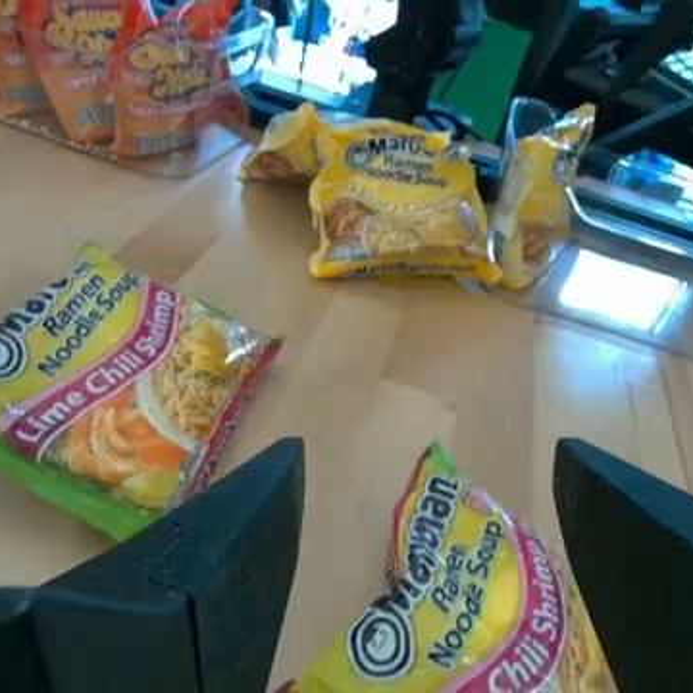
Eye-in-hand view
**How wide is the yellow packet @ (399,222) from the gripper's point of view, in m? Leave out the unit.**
0.125

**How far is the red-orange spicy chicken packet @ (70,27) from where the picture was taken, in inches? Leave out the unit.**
18.5

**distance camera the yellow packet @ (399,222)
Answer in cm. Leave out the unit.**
43.9

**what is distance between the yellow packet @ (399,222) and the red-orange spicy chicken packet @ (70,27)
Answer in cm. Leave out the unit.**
29.5

